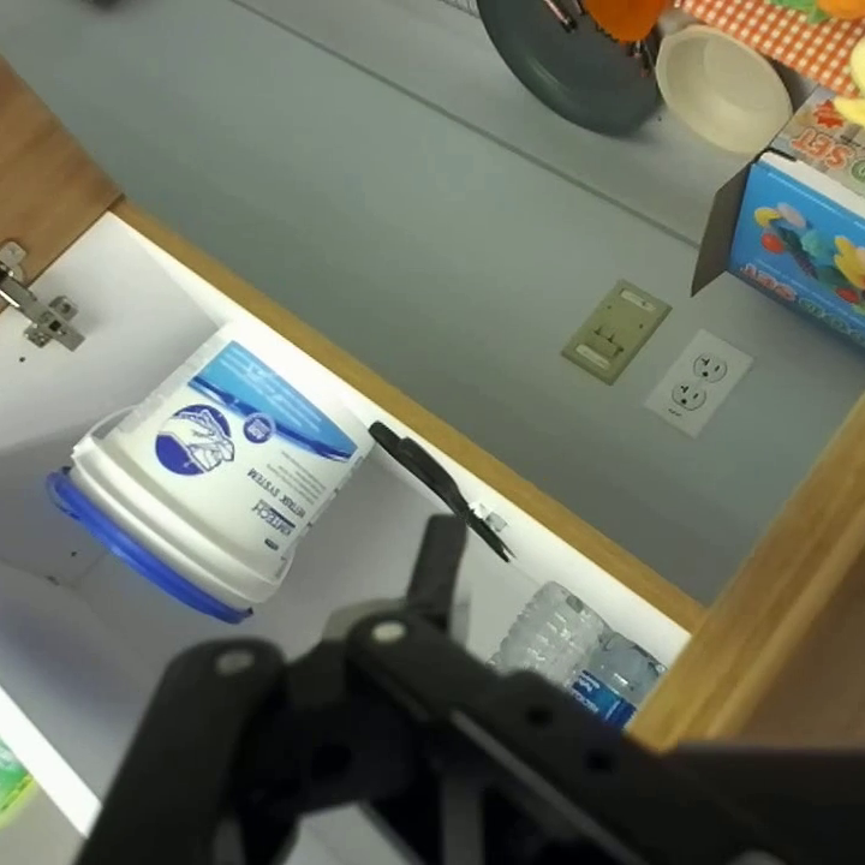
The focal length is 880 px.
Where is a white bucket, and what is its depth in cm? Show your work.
Location: (212, 472)
Opposite edges: (141, 403), (308, 528)
Apparent size = sqrt((308 - 141)^2 + (528 - 403)^2) = 209 px
Physical size ≈ 16.2 cm
Depth = focal length * physical size / apparent size = 880 * 16.2 / 209 = 68.2 cm
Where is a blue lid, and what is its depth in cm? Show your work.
Location: (72, 502)
Opposite edges: (47, 478), (235, 623)
Apparent size = sqrt((235 - 47)^2 + (623 - 478)^2) = 237 px
Physical size ≈ 18.0 cm
Depth = focal length * physical size / apparent size = 880 * 18.0 / 237 = 66.8 cm
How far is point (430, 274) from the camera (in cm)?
104.9
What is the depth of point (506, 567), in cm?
84.1
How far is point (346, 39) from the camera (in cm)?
121.8
